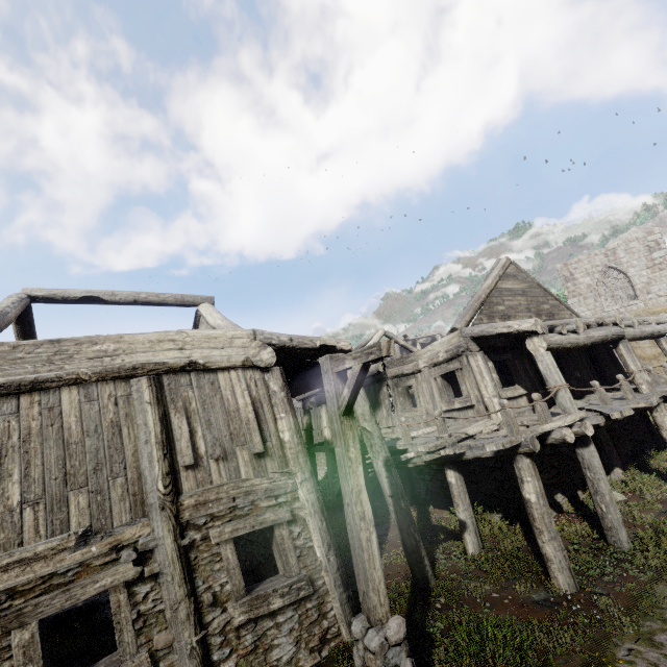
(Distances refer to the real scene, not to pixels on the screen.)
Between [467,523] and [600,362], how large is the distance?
36.6 feet

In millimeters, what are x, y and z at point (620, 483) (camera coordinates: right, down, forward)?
(9430, 4912, 10953)

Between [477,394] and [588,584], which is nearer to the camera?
[588,584]

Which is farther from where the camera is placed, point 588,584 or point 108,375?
point 588,584

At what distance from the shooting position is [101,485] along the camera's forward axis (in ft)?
16.4

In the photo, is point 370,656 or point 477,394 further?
point 477,394

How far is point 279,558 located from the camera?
5.96 metres

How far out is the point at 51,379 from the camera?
5105mm

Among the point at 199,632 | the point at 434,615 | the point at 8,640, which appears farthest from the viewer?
the point at 434,615

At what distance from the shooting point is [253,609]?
5297 mm

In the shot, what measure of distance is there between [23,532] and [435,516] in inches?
428

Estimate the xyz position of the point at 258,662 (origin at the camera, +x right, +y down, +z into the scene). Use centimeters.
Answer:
(-114, 504, 511)

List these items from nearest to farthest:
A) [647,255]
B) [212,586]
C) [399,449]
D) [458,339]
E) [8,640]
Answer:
1. [8,640]
2. [212,586]
3. [399,449]
4. [458,339]
5. [647,255]

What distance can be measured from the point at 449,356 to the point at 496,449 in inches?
200

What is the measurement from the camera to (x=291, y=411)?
679 cm

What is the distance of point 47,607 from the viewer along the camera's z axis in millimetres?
4223

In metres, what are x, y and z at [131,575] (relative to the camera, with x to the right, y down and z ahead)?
(-2.85, 3.43, 4.72)

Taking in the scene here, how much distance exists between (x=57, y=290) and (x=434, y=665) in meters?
12.3

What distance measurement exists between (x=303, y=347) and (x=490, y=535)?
7443mm

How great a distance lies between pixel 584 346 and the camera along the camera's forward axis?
10.0 m

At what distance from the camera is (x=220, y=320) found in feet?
29.1

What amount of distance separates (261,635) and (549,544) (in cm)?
548

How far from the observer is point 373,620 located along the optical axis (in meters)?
4.28
